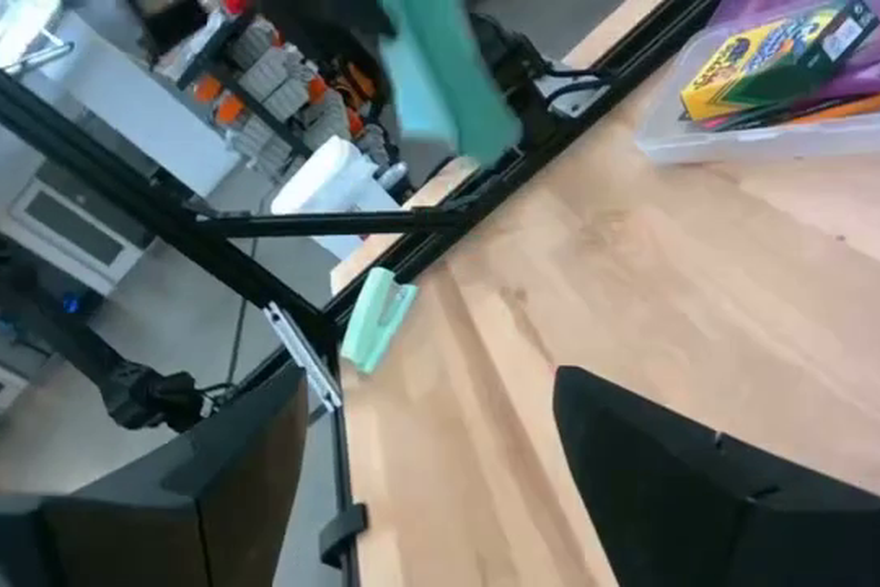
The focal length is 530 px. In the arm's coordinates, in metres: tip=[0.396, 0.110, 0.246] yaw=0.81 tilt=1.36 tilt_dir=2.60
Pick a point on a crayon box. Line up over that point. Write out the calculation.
Crayon box: at (768, 59)
Where the gripper would land: below the image
Error right in the image ≈ 0.182 m
Error up in the image ≈ 0.336 m
Image right, in the arm's axes = (cos(yaw), sin(yaw)) = (cos(0.81), sin(0.81)) = (0.689, 0.724)
Image up, in the arm's axes = (-sin(yaw), cos(yaw)) = (-0.724, 0.689)
Move = error right × image right + error up × image up = 0.182 × (0.689, 0.724) + 0.336 × (-0.724, 0.689) = (-0.118, 0.363) m
Target = tip + move = (0.396, 0.110) + (-0.118, 0.363) = (0.278, 0.473) m
Distance to move = √((-0.118)² + 0.363²) = 0.382 m
Lined up before moving (within 0.02 m)? 0.382 ≥ 0.02, so no
